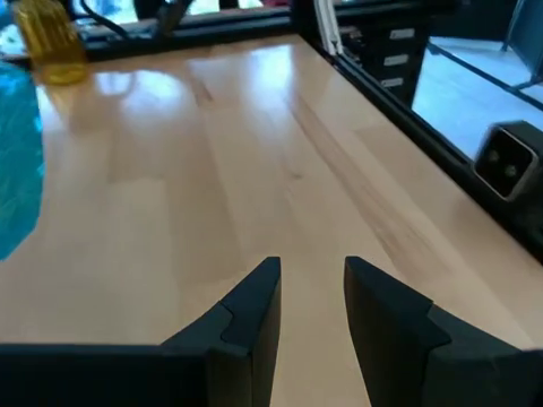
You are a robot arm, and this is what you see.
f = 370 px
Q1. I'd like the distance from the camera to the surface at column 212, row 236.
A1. Around 26.9 centimetres

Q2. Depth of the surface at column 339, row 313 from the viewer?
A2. Around 21.9 centimetres

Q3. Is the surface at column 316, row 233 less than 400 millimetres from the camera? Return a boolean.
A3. True

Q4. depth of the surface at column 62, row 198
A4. Around 30.7 centimetres

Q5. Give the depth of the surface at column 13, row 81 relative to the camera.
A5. Around 17.8 centimetres

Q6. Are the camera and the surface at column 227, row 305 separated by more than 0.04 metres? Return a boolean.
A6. True

